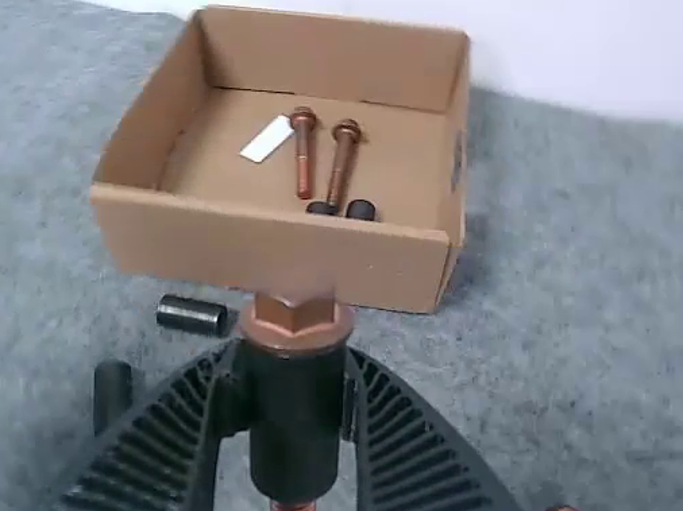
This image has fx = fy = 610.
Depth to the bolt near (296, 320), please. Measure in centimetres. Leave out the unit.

11.4

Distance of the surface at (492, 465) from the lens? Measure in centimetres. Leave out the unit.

29.3

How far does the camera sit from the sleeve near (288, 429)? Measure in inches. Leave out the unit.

4.8

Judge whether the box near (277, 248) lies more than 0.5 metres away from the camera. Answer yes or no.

no

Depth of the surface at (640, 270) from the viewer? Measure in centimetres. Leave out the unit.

36.6

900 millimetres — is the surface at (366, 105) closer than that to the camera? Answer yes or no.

yes

